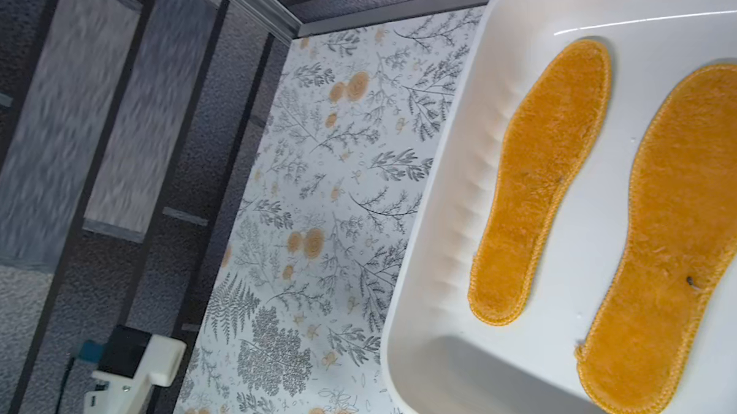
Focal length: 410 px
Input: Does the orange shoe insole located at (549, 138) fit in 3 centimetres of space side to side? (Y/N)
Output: N
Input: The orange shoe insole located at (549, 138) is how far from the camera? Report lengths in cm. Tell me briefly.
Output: About 35.1 centimetres from the camera.
